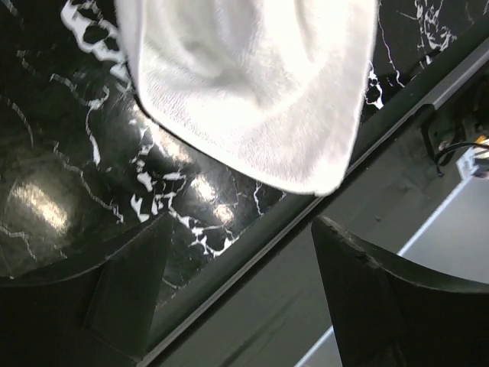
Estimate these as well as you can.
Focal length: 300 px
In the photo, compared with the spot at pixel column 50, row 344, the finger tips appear higher.
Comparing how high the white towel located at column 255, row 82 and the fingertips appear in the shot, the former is higher.
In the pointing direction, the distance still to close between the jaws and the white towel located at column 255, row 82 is 11.6 cm.
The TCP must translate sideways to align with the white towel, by 0.8 cm to the right.
